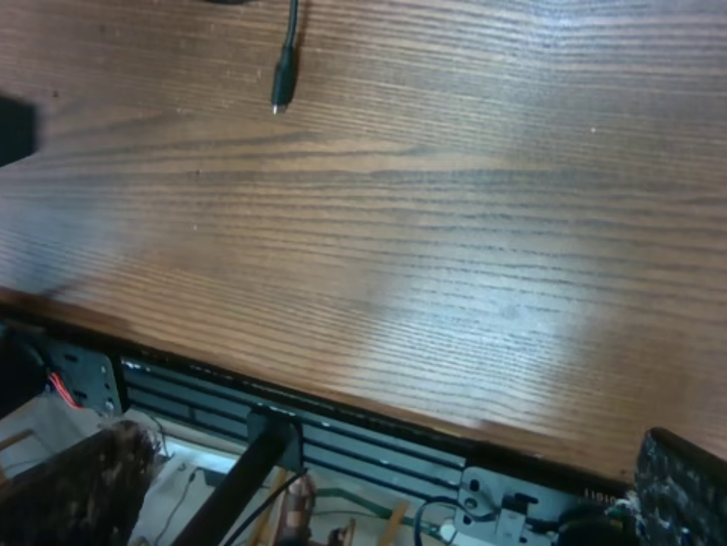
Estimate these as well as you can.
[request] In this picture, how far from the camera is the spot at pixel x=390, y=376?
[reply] It's 36.0 cm away.
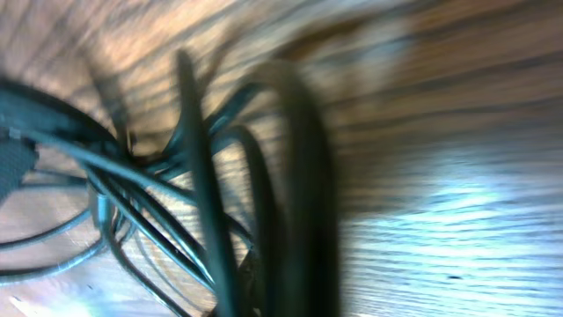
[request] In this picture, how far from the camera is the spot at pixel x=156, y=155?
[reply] It's 10.7 cm away.
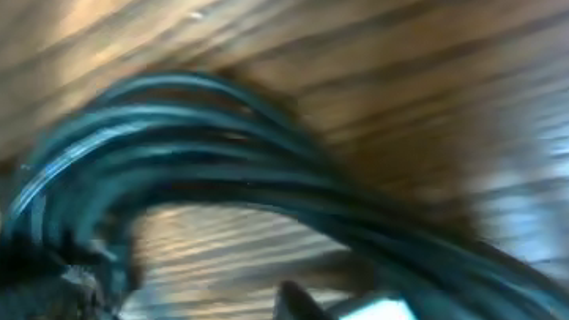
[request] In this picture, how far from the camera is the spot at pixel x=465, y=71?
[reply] It's 9.5 cm away.
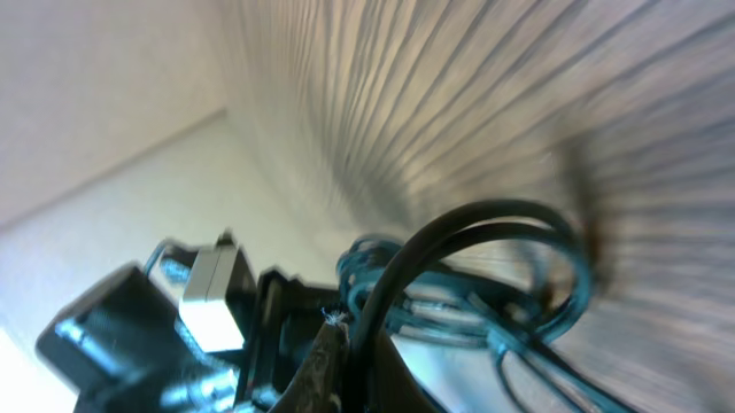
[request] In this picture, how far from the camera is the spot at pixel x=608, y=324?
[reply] It's 12.3 cm away.
